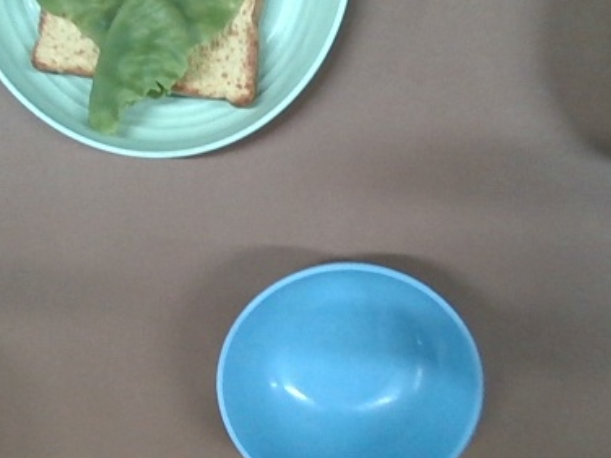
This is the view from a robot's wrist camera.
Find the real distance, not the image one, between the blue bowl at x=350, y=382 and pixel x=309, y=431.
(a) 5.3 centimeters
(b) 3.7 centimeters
(b)
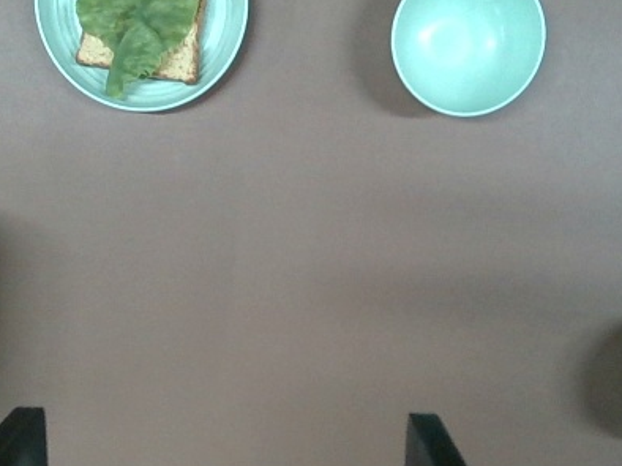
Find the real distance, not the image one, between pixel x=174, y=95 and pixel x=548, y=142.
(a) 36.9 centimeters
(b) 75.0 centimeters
(a)
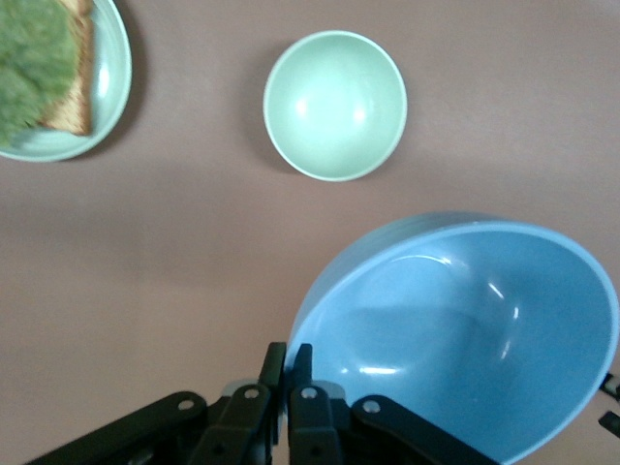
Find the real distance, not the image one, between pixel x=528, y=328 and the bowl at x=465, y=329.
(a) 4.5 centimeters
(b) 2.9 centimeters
(b)
